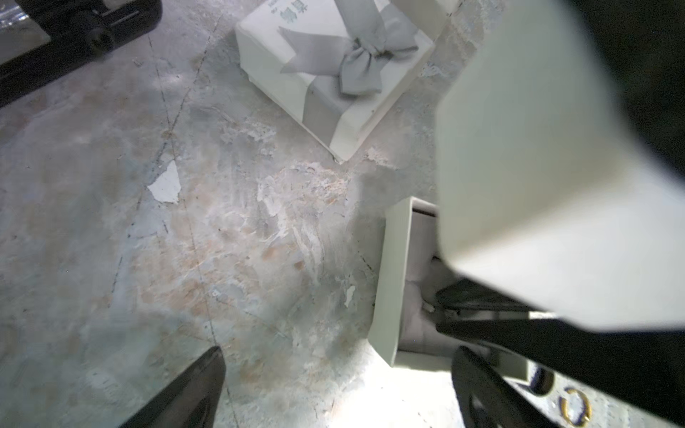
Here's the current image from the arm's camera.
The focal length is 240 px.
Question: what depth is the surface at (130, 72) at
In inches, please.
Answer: 5.2 in

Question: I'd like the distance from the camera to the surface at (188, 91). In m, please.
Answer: 0.136 m

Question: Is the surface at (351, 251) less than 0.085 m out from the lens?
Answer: No

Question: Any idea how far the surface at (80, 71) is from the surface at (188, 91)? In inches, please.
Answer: 2.1 in

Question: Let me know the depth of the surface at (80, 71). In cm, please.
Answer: 12.7 cm

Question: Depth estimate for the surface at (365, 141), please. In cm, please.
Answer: 15.4 cm

